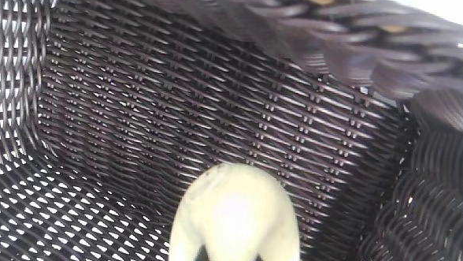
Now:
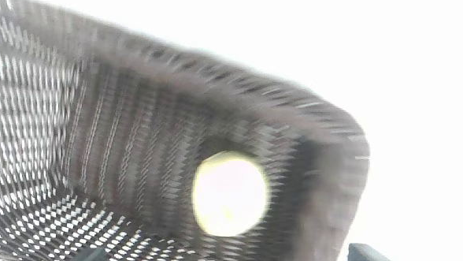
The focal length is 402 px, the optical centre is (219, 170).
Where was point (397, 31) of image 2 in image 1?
out of view
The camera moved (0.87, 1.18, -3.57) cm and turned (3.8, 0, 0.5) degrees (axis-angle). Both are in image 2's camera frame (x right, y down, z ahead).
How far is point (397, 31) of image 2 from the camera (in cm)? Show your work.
Match in image 1: out of view, so can't triangulate
Depth ≈ 22.3 cm
